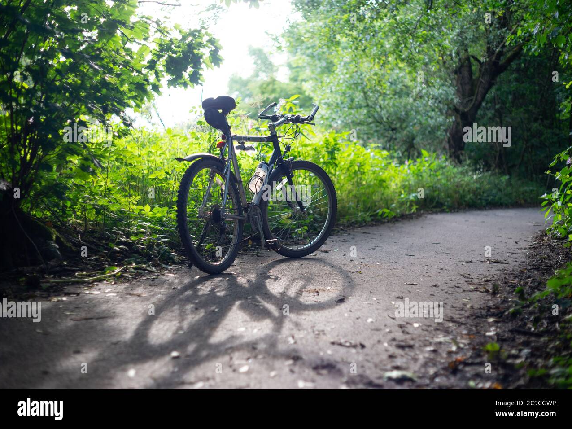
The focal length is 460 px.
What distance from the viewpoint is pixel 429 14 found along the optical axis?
35.6 feet

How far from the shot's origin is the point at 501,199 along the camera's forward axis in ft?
47.2

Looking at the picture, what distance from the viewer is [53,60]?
4.32 metres

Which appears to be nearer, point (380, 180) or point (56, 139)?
point (56, 139)

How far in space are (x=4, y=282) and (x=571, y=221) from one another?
5.71 metres

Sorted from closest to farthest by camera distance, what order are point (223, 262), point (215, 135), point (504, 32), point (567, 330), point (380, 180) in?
point (567, 330) → point (223, 262) → point (215, 135) → point (380, 180) → point (504, 32)

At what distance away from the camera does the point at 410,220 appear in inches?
378

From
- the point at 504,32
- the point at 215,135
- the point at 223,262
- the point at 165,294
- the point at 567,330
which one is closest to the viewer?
the point at 567,330

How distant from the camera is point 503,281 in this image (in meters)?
4.59

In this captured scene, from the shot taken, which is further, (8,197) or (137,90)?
(137,90)

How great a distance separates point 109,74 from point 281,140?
205 cm

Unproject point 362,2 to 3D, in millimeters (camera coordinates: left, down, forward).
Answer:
(-1798, -4959, 10763)

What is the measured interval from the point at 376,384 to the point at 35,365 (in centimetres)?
187

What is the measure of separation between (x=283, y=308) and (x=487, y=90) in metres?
15.7

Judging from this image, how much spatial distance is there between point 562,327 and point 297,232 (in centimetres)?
363

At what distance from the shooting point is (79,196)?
492 centimetres

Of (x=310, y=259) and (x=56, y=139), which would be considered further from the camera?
(x=310, y=259)

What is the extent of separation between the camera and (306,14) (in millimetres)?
12452

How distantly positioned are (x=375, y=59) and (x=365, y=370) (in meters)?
12.6

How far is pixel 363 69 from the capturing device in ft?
57.1

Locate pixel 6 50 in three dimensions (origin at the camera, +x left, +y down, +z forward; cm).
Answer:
(244, -143, 402)

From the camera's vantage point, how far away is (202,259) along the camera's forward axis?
4.39m

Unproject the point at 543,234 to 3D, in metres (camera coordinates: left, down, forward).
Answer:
(-4.13, 0.33, 7.37)
